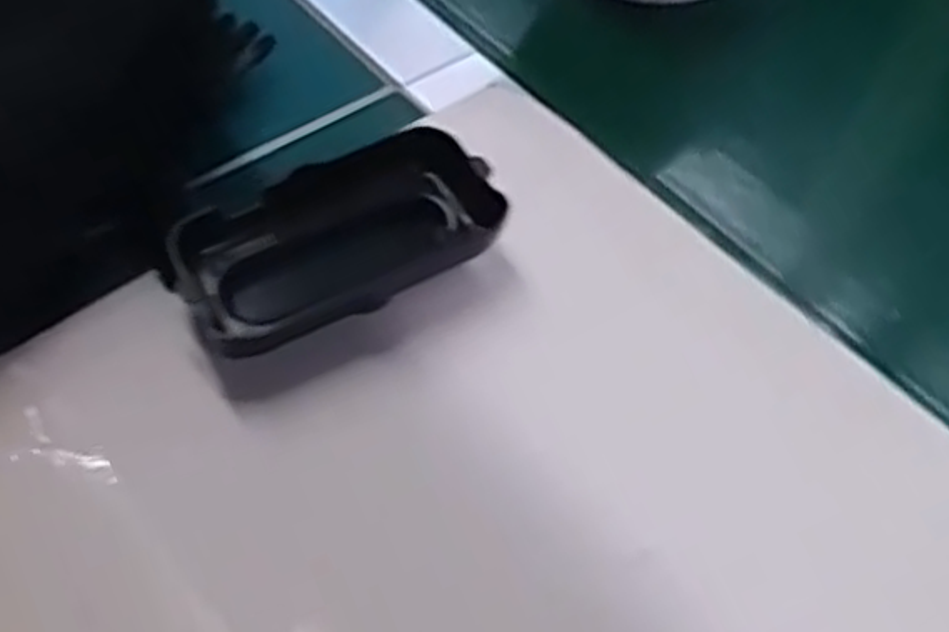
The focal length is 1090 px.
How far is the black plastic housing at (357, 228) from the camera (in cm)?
37.2
